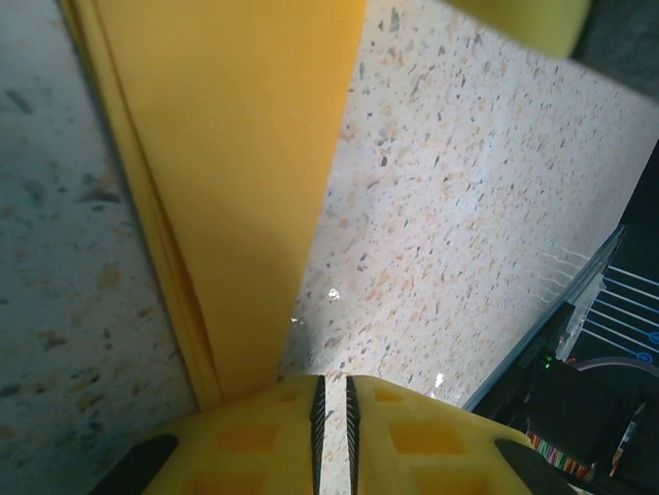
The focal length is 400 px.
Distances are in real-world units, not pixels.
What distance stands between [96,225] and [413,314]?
10.0 cm

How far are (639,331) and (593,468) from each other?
36.0 cm

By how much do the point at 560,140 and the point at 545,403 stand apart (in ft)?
0.727

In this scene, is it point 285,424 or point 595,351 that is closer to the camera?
point 285,424

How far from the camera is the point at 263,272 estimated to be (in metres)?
0.069

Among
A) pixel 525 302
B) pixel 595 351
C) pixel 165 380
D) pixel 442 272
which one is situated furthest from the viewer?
pixel 595 351

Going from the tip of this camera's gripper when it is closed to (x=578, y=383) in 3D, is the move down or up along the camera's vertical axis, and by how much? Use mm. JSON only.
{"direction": "down", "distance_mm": 69}

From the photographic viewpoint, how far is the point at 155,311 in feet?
0.190

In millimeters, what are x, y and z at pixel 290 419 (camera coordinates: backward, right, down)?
(-68, -7, 29)

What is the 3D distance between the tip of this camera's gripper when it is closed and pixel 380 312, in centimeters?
2.7

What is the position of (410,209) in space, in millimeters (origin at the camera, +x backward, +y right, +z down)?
(-99, 20, -9)

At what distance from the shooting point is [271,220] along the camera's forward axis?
2.57 inches

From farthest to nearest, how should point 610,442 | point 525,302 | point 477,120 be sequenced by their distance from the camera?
point 610,442, point 525,302, point 477,120

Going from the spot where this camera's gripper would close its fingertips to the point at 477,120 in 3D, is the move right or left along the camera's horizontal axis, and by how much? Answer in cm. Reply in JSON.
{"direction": "right", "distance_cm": 3.8}

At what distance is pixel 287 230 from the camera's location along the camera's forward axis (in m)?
0.069

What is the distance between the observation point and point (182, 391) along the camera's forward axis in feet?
0.223

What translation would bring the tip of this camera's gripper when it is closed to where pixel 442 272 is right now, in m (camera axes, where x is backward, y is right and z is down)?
(-0.037, 0.035, -0.026)

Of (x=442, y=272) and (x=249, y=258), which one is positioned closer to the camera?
(x=249, y=258)

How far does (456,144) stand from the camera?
0.104 meters

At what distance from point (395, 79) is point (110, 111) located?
52 mm

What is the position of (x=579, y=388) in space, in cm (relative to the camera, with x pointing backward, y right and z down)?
(-29.8, 18.8, 10.6)

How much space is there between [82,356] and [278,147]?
39mm

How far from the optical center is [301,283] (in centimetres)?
8.0

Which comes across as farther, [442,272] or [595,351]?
[595,351]

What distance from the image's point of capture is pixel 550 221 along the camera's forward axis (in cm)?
21.2

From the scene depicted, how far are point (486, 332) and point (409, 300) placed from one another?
10.6 cm

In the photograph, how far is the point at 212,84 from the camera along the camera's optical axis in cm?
4.9
